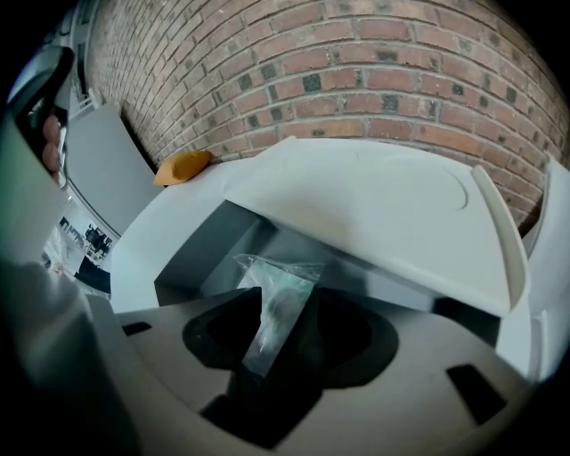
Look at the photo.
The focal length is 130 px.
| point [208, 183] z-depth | 394mm |
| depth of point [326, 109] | 263mm |
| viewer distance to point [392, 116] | 212mm |
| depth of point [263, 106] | 303mm |
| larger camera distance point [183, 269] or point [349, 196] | point [183, 269] |
